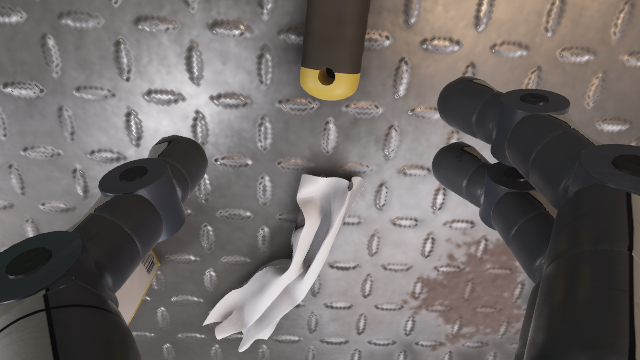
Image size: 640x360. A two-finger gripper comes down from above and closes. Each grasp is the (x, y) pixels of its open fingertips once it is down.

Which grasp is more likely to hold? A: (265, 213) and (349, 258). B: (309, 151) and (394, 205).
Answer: A

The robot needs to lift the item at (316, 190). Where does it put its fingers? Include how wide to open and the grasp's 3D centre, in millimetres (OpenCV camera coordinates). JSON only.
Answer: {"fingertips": [[253, 248], [321, 281]], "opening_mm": 57, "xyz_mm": [-23, 62, 275]}

